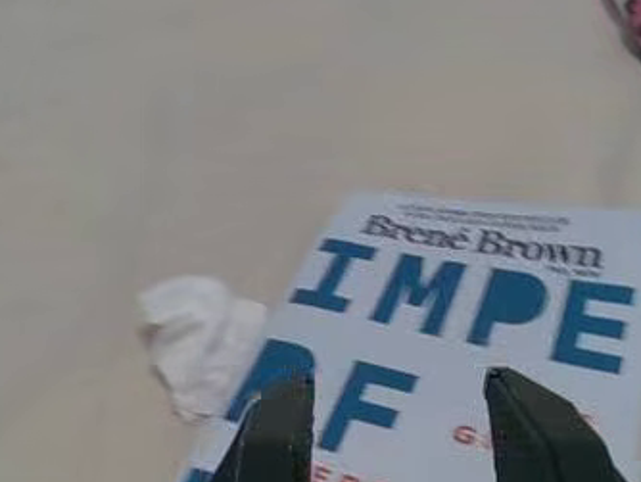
In the real scene, pixel [263, 344] and pixel [190, 219] are separated by 8.8 centimeters, point to point.
From the look of it, pixel [190, 219] is 36.8 centimeters from the camera.
The distance from pixel [2, 121] to pixel [403, 171] is 20.9 centimeters.
Pixel [58, 292] sits 33.8 centimeters from the camera.
Looking through the camera, pixel [263, 344] is about 30.7 centimeters away.
Seen from the camera, pixel [2, 121] lies at a depth of 41.3 centimeters.
The direct distance between pixel [260, 168] and pixel [156, 219] works out to 5.9 centimeters.
